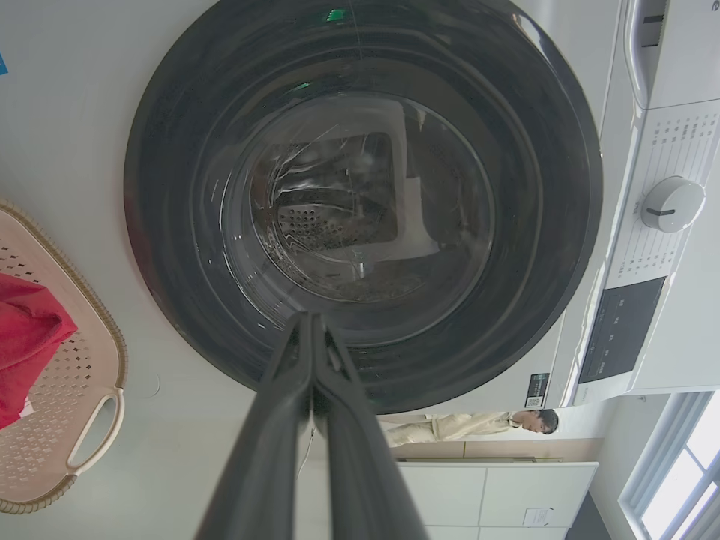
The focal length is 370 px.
Input: Taking 22 in as the threshold, is the door near (175, 224) beyond it from the camera? True or false?
Output: false
Input: Taking 9 in as the threshold, is the point at (247, 331) beyond it from the camera? True or false?
Output: true
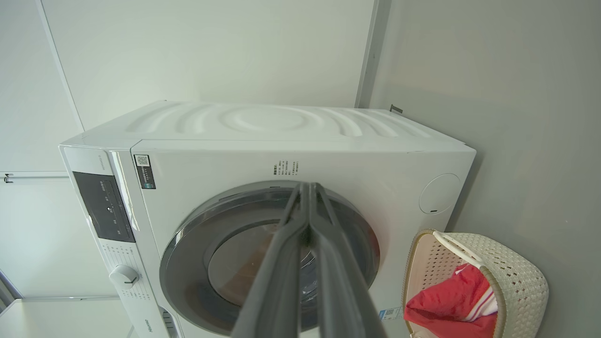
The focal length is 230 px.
Input: Taking 20 in as the threshold, is the machine near (263, 159) beyond it from the camera? True or false?
Output: false
Input: Taking 29 in as the threshold, is the point at (467, 125) beyond it from the camera? True or false?
Output: false
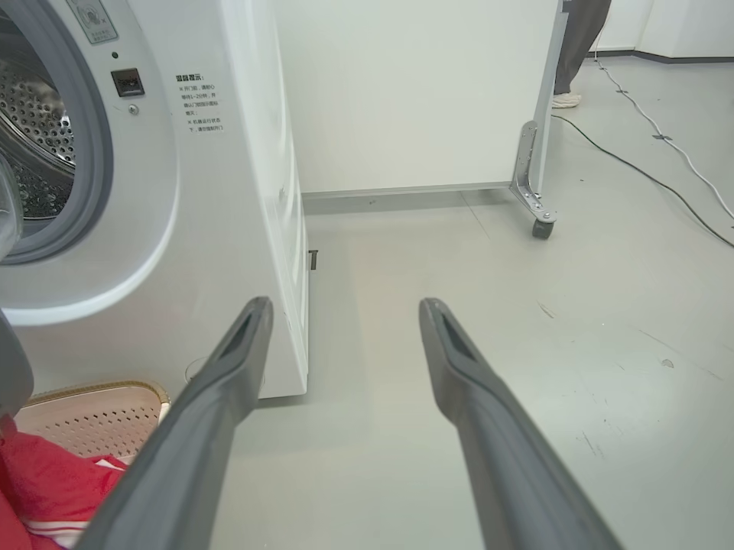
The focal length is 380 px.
Input: Taking 30 in as the threshold, is the washing machine near (208, 191) beyond it from the camera? True or false?
Output: false
Input: Taking 10 in as the threshold, is the point at (569, 431) beyond it from the camera? True or false?
Output: true
